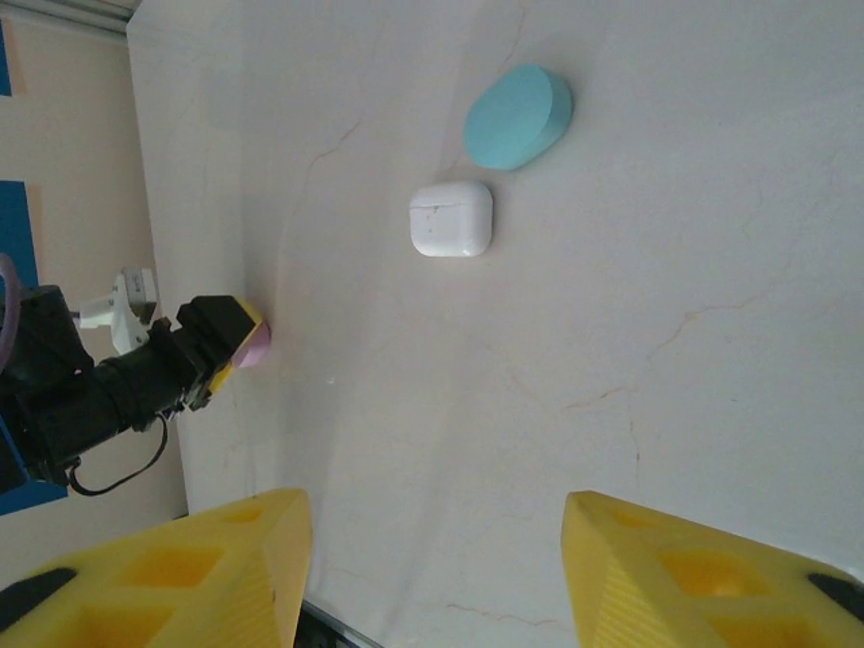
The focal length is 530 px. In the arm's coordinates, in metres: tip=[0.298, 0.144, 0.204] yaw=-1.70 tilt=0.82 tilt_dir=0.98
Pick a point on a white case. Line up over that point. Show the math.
White case: pixel (452, 220)
Spot straight below the gripper: (738, 361)
Gap right in the picture ≈ -0.148 m
Gap up in the picture ≈ 0.066 m
Picture right, in the arm's axes = (cos(yaw), sin(yaw)) = (cos(-1.70), sin(-1.70)) = (-0.129, -0.992)
Picture up, in the arm's axes = (-sin(yaw), cos(yaw)) = (0.992, -0.129)
Move = gap right × picture right + gap up × picture up = -0.148 × (-0.129, -0.992) + 0.066 × (0.992, -0.129) = (0.085, 0.138) m
New position = tip + move = (0.298, 0.144) + (0.085, 0.138) = (0.383, 0.282) m
Distance to move = √(0.085² + 0.138²) = 0.162 m
Lined up to begin with (within 0.02 m)? 0.162 ≥ 0.02, so no
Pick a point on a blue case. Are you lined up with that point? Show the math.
Blue case: pixel (517, 118)
Spot straight below the gripper: (738, 361)
Gap right in the picture ≈ -0.100 m
Gap up in the picture ≈ 0.114 m
Picture right, in the arm's axes = (cos(yaw), sin(yaw)) = (cos(-1.70), sin(-1.70)) = (-0.129, -0.992)
Picture up, in the arm's axes = (-sin(yaw), cos(yaw)) = (0.992, -0.129)
Move = gap right × picture right + gap up × picture up = -0.100 × (-0.129, -0.992) + 0.114 × (0.992, -0.129) = (0.126, 0.084) m
New position = tip + move = (0.298, 0.144) + (0.126, 0.084) = (0.424, 0.228) m
Distance to move = √(0.126² + 0.084²) = 0.151 m
Lined up (within 0.02 m)? 0.151 ≥ 0.02, so no
